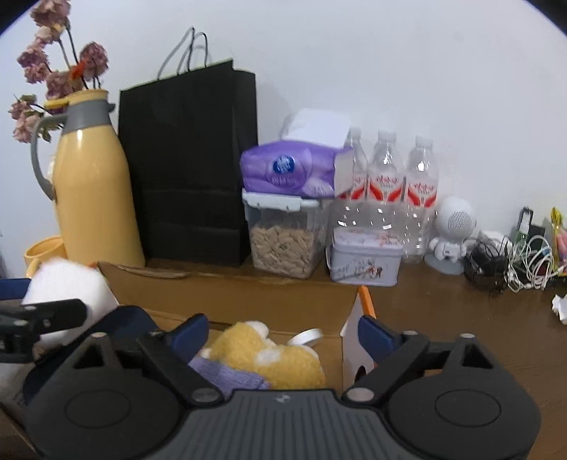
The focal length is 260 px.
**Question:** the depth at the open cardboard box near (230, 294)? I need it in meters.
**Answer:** 0.27 m or so.

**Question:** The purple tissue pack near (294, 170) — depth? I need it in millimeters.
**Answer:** Depth: 323 mm.

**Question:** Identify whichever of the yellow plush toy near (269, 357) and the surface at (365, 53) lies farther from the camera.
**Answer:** The surface at (365, 53) lies farther out.

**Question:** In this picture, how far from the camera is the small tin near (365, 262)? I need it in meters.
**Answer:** The camera is 0.37 m from the small tin near (365, 262).

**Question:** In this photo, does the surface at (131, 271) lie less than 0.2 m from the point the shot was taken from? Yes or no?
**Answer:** No.

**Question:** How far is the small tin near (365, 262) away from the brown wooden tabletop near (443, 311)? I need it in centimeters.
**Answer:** It comes to 14 cm.

